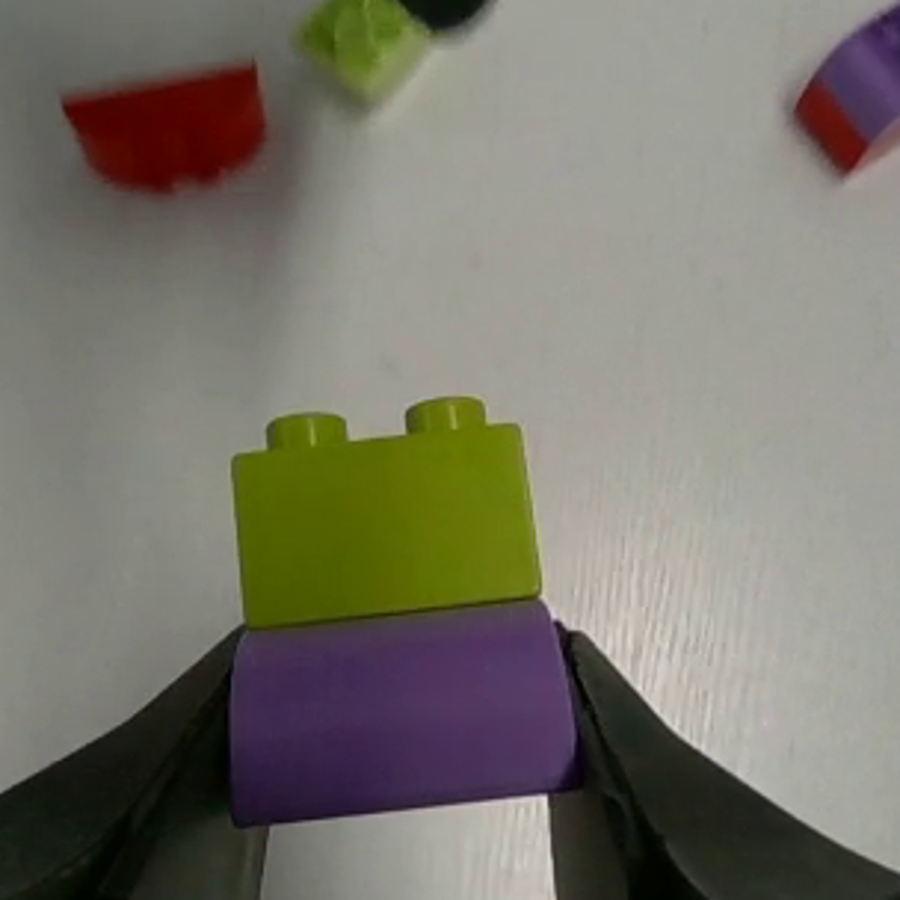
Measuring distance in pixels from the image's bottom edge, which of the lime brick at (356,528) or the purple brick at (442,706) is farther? the lime brick
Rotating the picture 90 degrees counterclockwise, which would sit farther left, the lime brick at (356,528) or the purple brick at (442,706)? the lime brick
